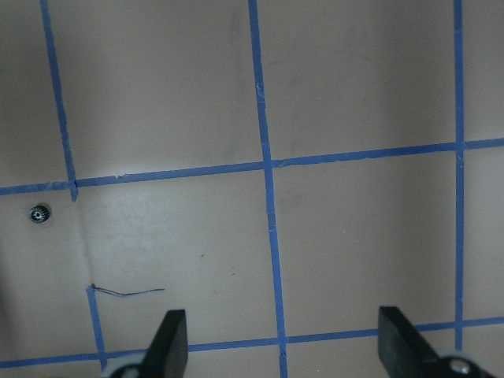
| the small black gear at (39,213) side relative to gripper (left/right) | left |
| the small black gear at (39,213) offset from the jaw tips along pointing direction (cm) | 30.0 |
